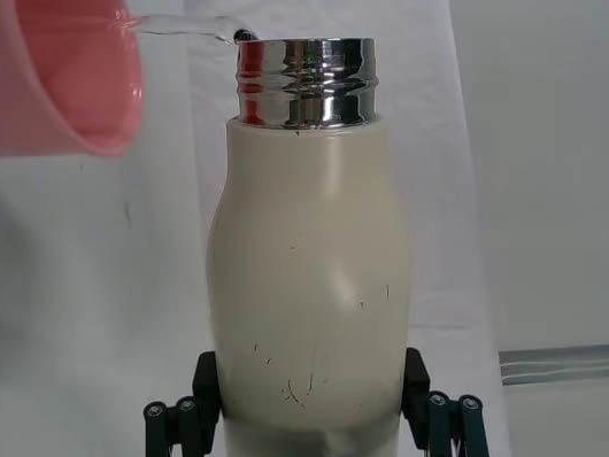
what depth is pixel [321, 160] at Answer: about 12.0 centimetres
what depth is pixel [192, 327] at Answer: about 41.7 centimetres
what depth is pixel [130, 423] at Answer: about 28.6 centimetres
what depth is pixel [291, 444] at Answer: about 14.8 centimetres
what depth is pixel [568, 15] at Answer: about 71.4 centimetres
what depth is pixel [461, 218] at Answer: about 51.3 centimetres
